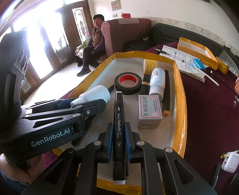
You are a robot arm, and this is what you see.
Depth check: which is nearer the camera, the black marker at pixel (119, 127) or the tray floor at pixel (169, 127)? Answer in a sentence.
I'd say the black marker.
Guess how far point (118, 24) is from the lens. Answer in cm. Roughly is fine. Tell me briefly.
About 90cm.
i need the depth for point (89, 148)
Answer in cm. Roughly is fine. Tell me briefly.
About 7cm.
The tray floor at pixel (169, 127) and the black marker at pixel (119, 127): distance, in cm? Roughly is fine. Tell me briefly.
Approximately 9cm.
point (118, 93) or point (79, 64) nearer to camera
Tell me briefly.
Point (118, 93), it seems.
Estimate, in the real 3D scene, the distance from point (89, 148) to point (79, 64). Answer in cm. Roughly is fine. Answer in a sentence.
The distance is about 251cm.
